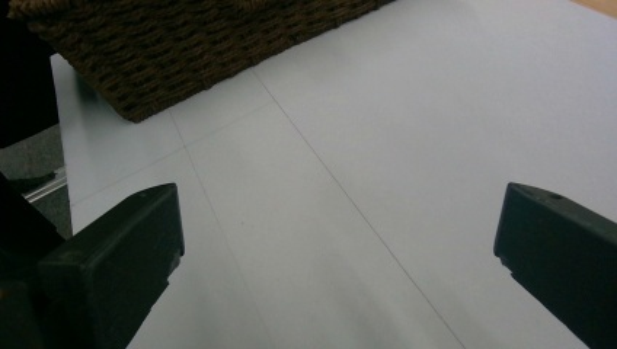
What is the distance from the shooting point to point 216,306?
0.668 ft

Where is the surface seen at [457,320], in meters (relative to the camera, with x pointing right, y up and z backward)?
(0.085, -0.084, -0.179)

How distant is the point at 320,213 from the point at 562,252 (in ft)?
0.539

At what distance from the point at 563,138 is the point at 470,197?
0.288 feet

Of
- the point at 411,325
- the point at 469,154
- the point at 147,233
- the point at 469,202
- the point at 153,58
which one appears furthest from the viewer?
the point at 153,58

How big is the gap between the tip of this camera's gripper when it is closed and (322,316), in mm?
112

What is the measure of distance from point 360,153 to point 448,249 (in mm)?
95

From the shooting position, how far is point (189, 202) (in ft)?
0.818

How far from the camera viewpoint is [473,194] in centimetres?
21.8

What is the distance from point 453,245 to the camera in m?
0.202

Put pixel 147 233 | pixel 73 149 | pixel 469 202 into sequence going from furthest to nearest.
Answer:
1. pixel 73 149
2. pixel 469 202
3. pixel 147 233

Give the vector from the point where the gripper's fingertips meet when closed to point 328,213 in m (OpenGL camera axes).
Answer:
(0.006, -0.021, -0.114)

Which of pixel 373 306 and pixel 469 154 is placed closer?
pixel 373 306

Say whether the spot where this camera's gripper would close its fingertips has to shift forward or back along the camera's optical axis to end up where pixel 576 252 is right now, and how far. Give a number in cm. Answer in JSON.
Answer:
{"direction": "back", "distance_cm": 4.5}

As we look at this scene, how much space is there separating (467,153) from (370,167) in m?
0.073

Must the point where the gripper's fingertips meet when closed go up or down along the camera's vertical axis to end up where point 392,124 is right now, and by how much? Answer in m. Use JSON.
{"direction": "up", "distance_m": 0.048}

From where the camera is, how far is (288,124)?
278 millimetres

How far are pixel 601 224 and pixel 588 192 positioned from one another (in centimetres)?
18.8

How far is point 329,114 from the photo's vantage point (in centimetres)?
27.8

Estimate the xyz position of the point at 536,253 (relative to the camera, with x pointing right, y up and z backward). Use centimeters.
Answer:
(5.7, -2.0, -7.8)

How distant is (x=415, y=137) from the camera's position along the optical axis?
0.824ft

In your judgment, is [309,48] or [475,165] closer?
[475,165]

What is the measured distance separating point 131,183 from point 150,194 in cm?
21.7

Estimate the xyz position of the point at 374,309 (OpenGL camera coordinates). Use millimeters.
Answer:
(40, -81, -189)

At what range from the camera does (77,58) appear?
244 mm

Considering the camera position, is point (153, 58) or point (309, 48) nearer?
point (153, 58)

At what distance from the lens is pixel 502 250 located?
0.089 m
